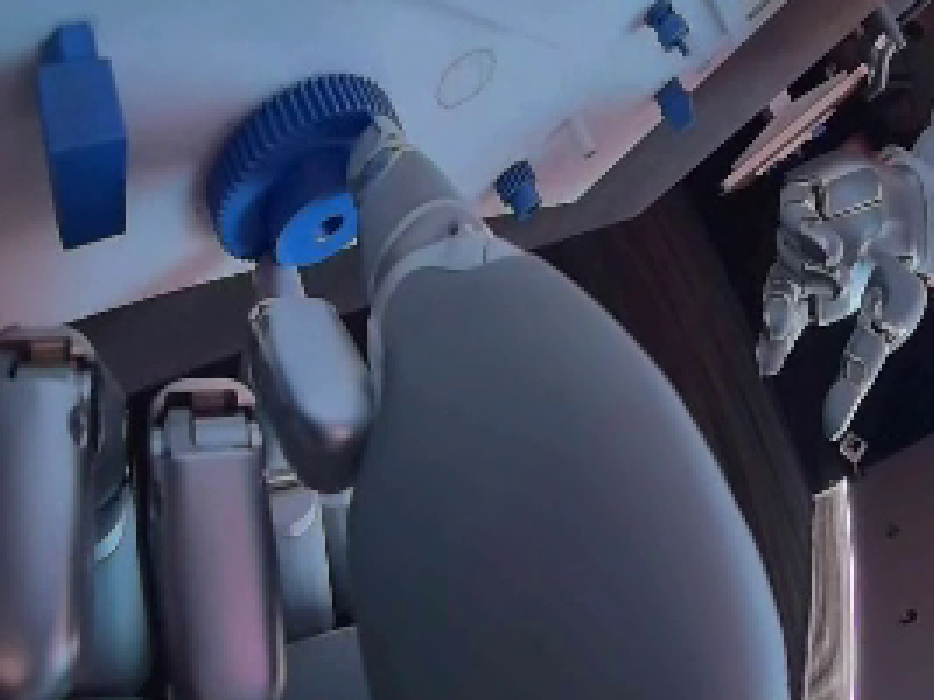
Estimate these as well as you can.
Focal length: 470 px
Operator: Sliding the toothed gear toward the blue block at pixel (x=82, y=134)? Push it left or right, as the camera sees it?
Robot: left
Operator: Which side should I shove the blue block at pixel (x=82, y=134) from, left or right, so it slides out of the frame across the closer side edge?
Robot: right
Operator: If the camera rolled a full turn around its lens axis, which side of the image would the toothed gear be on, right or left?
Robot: left
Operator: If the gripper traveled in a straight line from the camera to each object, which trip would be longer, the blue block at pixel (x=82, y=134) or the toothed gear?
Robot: the toothed gear
